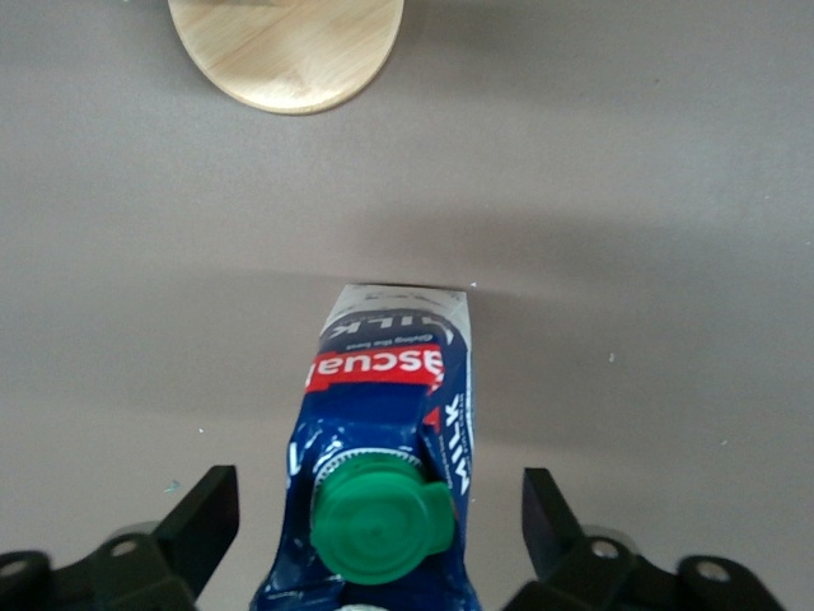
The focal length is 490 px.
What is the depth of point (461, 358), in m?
0.177
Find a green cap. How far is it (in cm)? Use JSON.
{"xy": [379, 518], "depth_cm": 11.8}
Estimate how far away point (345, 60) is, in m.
0.264
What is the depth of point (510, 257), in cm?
29.8
